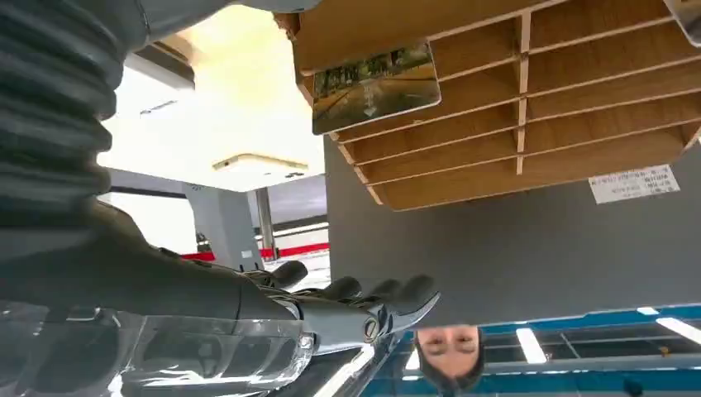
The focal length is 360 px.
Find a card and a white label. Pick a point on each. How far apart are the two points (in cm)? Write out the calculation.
Card: at (375, 85), depth ≈ 14.0 cm
White label: at (633, 183), depth ≈ 30.5 cm
Difference across the image ≈ 23.6 cm
Depth difference = 30.5 - 14.0 = 16.5 cm
Total distance = √(difference across the image² + depth difference²) = √(23.6² + 16.5²) = 28.8 cm
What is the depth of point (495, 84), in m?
0.175
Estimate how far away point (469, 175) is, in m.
0.237
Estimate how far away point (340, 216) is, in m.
0.375
